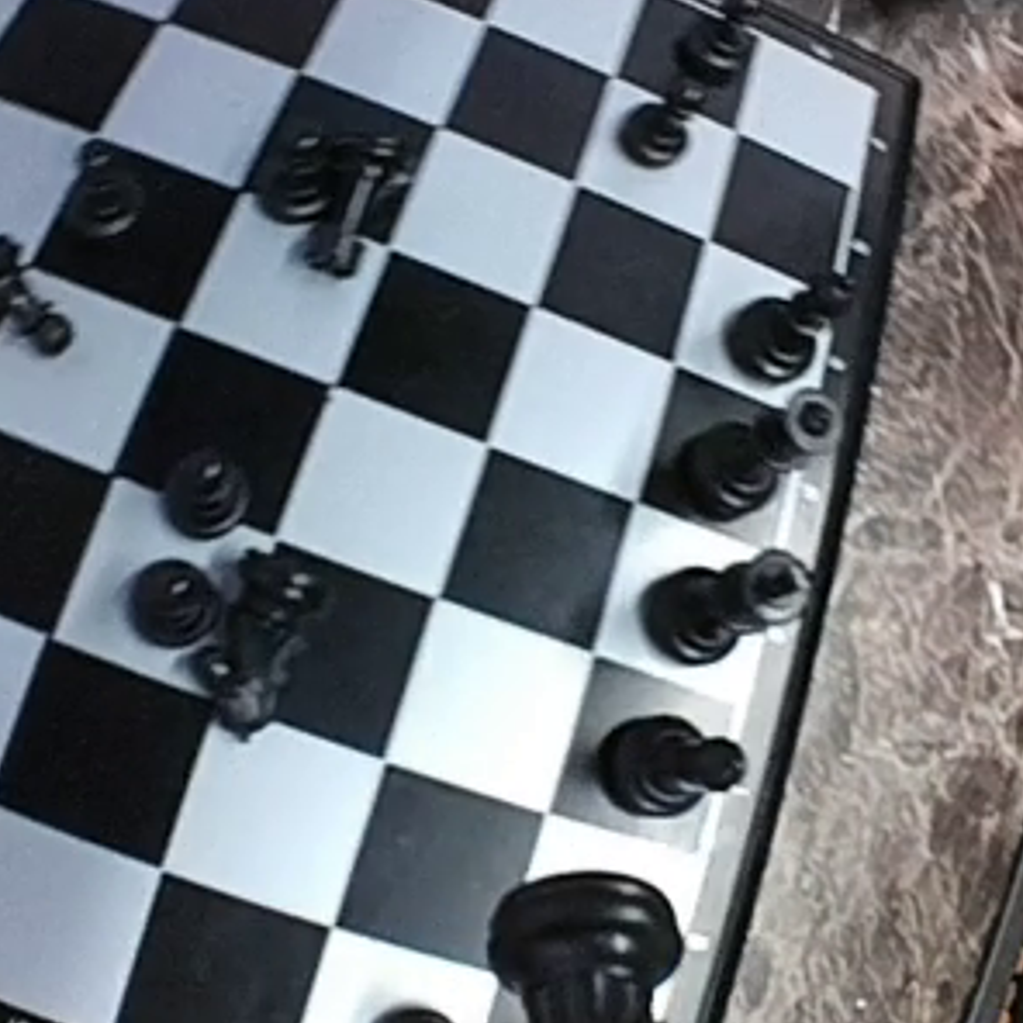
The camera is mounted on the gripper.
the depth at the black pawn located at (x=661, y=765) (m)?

0.209 meters

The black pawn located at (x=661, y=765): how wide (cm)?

1.8 centimeters

